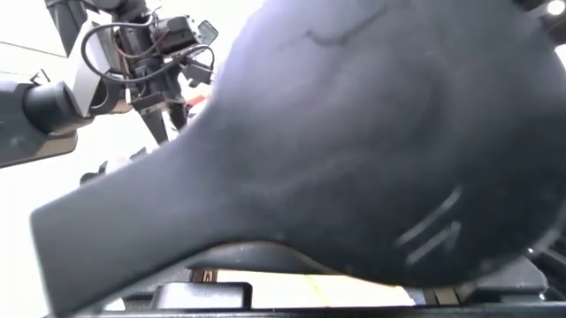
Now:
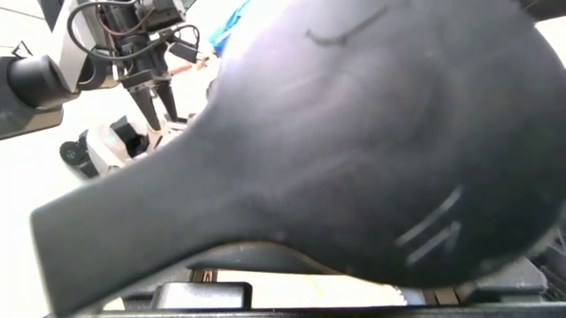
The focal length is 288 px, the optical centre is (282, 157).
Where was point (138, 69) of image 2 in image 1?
[150, 91]
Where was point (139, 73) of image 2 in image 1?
[151, 95]
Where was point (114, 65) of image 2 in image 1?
[127, 89]
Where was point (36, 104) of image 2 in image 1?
[49, 130]
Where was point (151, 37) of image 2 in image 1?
[165, 60]
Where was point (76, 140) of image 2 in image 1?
[96, 171]
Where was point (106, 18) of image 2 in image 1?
[121, 42]
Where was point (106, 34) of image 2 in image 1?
[121, 57]
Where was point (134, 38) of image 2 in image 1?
[148, 61]
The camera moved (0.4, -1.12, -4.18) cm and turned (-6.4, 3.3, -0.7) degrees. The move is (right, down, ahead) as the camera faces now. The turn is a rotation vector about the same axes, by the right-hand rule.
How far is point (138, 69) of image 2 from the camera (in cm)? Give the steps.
In image 1: (150, 91)
Lens distortion: small
With the camera's turn undone = (150, 91) rotated by (6.4, -3.3, 0.7) degrees = (126, 52)
Shift in y = 52 - 69 = -17 px
Pixels from centre = 52 - 157 = -105 px
Depth = (focal length × move down - pixels from centre × move ahead) / shift = (288 × (-1.12) - (-105) × (-4.18)) / (-17) = (-322.56 - 438.9) / (-17) = -761.46 / (-17) = 44.8 cm
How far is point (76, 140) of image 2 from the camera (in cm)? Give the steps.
In image 1: (96, 171)
Lens distortion: small
With the camera's turn undone = (96, 171) rotated by (6.4, -3.3, 0.7) degrees = (71, 136)
Shift in x = 71 - 76 = -5 px, too small to triangulate
Estimated depth ≈ 155.0 cm
